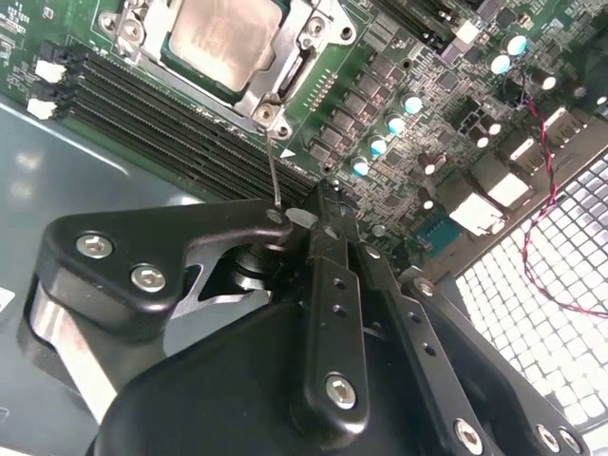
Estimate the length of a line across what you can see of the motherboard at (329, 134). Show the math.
Physical span ≈ 25.1 cm
Edges: (81, 134), (576, 134)
Span in pixels = 576 - 81 = 495 px
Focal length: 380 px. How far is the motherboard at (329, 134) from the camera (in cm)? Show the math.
Distance from the camera = focal length × physical span / span in pixels = 380 × 25.1 / 495 = 19.3 cm
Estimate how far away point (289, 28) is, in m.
0.165
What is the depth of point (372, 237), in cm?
23.5
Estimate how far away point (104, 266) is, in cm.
6.7
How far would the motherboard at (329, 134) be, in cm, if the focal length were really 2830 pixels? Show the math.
Distance from the camera = focal length × physical span / span in pixels = 2830 × 25.1 / 495 = 143.5 cm
